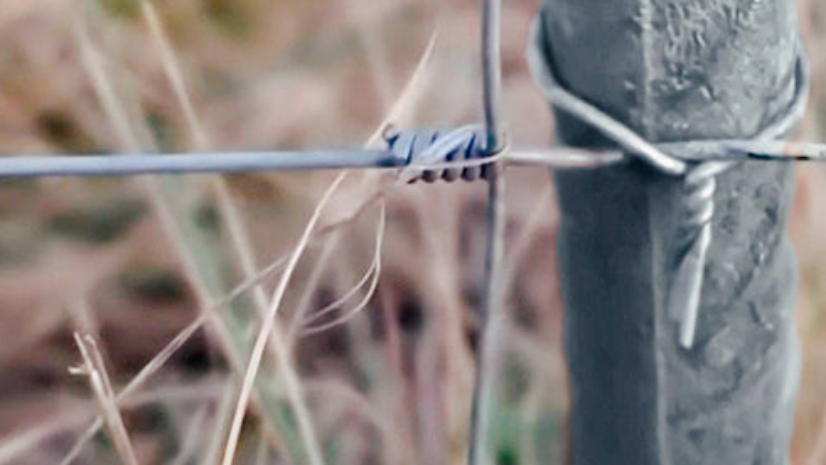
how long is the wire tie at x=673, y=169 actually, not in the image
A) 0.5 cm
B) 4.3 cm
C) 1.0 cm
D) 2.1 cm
B) 4.3 cm

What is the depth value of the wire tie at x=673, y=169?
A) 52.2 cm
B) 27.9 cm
B) 27.9 cm

